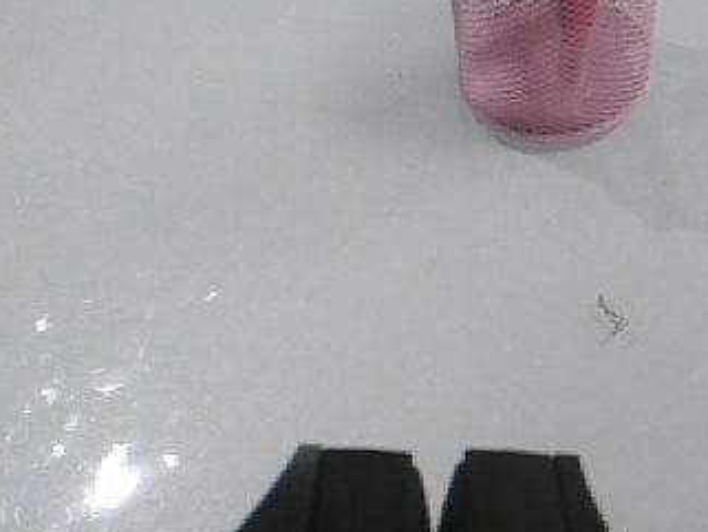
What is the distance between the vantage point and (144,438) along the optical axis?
1.289 ft

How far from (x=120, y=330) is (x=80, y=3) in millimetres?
190

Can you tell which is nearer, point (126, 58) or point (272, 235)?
point (272, 235)

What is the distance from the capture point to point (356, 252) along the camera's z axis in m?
0.420

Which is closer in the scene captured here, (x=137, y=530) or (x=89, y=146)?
(x=137, y=530)

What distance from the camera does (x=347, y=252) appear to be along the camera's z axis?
42.1 cm

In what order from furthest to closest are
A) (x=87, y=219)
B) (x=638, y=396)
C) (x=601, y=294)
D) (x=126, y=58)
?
(x=126, y=58) > (x=87, y=219) > (x=601, y=294) > (x=638, y=396)

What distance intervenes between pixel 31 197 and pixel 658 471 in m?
0.280

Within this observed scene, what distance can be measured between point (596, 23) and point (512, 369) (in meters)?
0.126

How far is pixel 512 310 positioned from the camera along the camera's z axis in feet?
1.287

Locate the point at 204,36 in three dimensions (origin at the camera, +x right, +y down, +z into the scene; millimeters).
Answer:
(-68, -105, 504)

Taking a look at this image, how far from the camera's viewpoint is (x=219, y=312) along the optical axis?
417 mm

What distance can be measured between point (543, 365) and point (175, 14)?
0.254 m

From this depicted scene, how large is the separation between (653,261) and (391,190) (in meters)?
0.108

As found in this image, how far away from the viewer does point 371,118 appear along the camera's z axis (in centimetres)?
45.7

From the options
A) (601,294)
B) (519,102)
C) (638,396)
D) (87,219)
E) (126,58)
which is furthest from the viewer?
(126,58)

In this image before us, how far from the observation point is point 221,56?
49.4 cm

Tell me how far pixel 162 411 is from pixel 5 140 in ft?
0.539

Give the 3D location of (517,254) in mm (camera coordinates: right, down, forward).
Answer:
(62, -4, 405)

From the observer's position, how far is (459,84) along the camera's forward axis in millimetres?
457

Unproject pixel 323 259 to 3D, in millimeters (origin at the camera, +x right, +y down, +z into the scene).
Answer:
(-12, -3, 421)

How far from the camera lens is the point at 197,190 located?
45.4cm

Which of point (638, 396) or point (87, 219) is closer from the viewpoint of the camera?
point (638, 396)
